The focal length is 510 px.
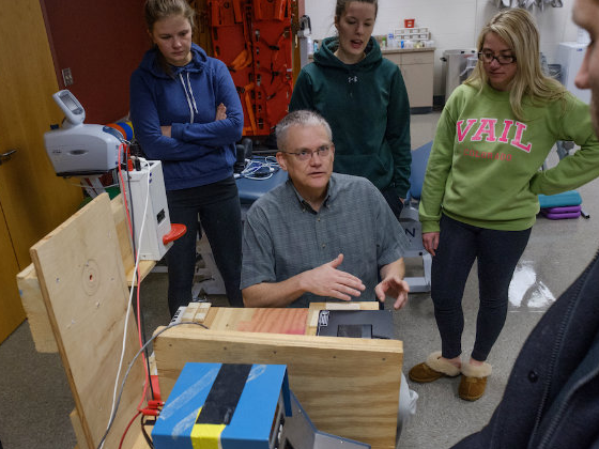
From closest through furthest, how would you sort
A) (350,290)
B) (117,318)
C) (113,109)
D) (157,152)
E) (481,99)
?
(117,318)
(350,290)
(481,99)
(157,152)
(113,109)

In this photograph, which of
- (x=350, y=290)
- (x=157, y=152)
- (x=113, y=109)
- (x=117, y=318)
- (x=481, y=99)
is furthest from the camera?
(x=113, y=109)

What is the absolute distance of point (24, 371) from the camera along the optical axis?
2703 mm

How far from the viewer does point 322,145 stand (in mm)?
1772

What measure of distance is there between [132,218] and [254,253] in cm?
42

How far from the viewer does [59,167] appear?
2.41m

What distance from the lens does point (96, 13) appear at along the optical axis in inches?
162

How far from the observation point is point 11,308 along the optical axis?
3.01 meters

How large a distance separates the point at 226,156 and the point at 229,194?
19cm

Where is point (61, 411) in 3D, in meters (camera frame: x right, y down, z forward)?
(-1.15, 0.90, 2.41)

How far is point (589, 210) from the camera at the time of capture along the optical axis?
14.2ft

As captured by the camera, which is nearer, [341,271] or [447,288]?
[341,271]

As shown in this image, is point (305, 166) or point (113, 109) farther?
point (113, 109)

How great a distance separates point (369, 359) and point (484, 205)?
116cm

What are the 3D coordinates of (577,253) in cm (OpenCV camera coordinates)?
(195, 21, 359)

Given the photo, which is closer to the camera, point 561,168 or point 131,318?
point 131,318

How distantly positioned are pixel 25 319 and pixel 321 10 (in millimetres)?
6336

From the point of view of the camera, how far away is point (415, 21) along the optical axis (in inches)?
304

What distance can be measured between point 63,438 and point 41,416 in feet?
0.75

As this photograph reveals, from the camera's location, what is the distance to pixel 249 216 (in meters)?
1.78

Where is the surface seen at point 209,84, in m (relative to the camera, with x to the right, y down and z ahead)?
(-0.43, -0.66, 2.43)

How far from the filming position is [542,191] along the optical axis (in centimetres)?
198

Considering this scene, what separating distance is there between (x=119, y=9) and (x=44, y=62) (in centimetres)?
140
